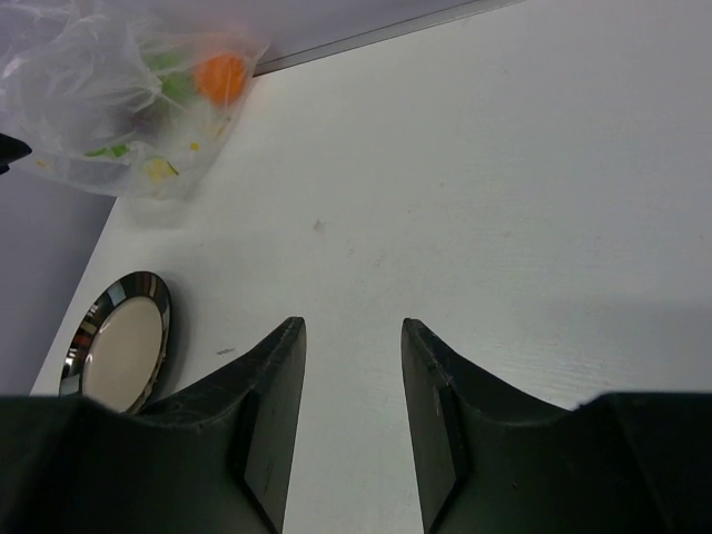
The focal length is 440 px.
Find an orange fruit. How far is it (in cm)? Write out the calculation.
Location: (220, 75)
Edges: (198, 91), (245, 70)
Span in pixels = √((245 − 198)² + (91 − 70)²) = 51 px
Physical span ≈ 7.7 cm
Depth = focal length × physical span ÷ span in pixels = 440 × 7.7 ÷ 51 = 66.4 cm
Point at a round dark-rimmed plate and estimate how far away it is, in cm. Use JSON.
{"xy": [115, 358], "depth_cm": 56.1}
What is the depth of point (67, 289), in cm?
74.9
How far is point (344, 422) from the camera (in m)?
0.365
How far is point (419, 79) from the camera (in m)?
0.481
